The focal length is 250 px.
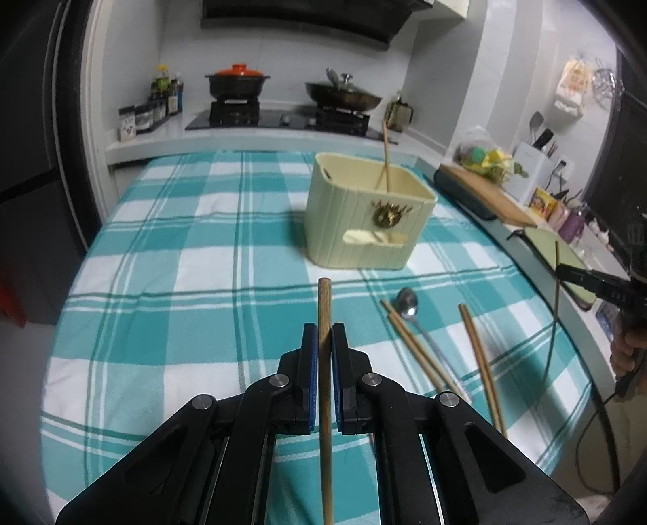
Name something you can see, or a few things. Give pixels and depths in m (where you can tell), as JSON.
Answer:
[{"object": "cream holder", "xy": [364, 226], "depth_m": 0.305}, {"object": "darker chopstick", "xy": [325, 306]}, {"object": "spoon", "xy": [407, 303], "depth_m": 0.300}]

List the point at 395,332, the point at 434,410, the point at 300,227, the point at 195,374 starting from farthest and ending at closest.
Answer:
the point at 300,227
the point at 395,332
the point at 195,374
the point at 434,410

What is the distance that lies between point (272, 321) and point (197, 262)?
0.450 feet

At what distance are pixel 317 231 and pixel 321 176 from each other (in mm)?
71

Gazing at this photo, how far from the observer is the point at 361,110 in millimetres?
823

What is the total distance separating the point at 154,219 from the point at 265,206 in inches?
8.10

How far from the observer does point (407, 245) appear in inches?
13.47

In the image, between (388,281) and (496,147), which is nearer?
(388,281)

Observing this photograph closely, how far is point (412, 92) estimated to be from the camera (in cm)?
99.9

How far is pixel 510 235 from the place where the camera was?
1.514ft

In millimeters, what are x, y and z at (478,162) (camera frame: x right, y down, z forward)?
(616, -412, 775)

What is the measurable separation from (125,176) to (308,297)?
69.6 cm

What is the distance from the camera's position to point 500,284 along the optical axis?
0.403m

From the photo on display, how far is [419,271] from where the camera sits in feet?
1.249

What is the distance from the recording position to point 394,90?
107.1 centimetres

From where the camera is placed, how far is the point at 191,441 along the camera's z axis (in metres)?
0.044

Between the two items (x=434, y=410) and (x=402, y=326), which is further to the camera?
(x=402, y=326)

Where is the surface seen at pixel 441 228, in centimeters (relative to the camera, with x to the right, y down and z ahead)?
(26.6, -8.7, 50.5)
